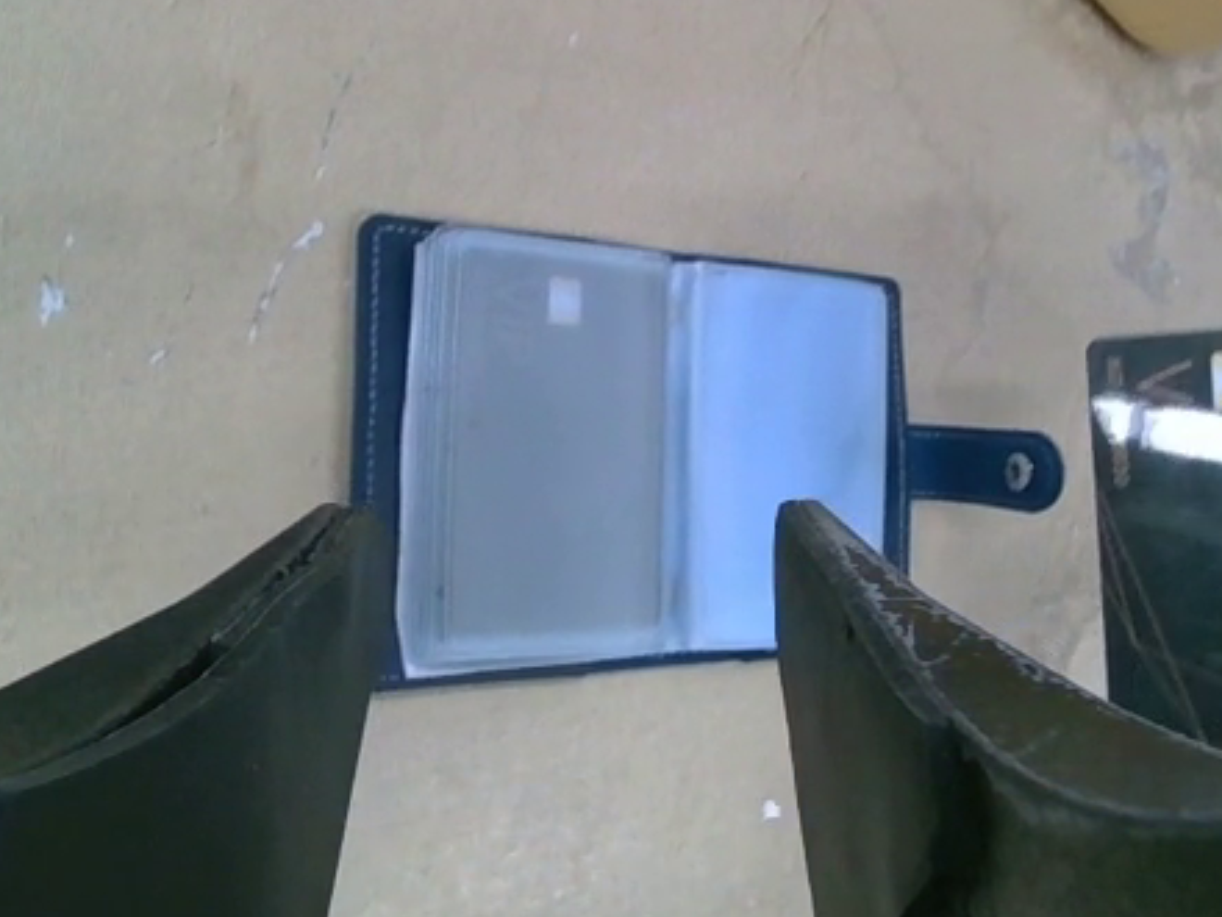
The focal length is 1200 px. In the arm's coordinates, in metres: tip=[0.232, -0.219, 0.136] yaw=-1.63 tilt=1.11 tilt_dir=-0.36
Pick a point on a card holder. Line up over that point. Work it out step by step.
Card holder: at (615, 393)
Going straight down, the gripper lands at: (298, 546)
Error right in the picture: about 0.070 m
Error up in the picture: about 0.036 m
Picture right, in the arm's axes = (cos(yaw), sin(yaw)) = (cos(-1.63), sin(-1.63)) = (-0.059, -0.998)
Picture up, in the arm's axes = (-sin(yaw), cos(yaw)) = (0.998, -0.059)
Move = error right * picture right + error up * picture up = 0.070 * (-0.059, -0.998) + 0.036 * (0.998, -0.059) = (0.032, -0.072) m
Goal = tip + move = (0.232, -0.219) + (0.032, -0.072) = (0.264, -0.291) m
Length of the move = sqrt(0.032^2 + (-0.072)^2) = 0.079 m
Lined up already (within 0.02 m)? 0.079 >= 0.02, so no
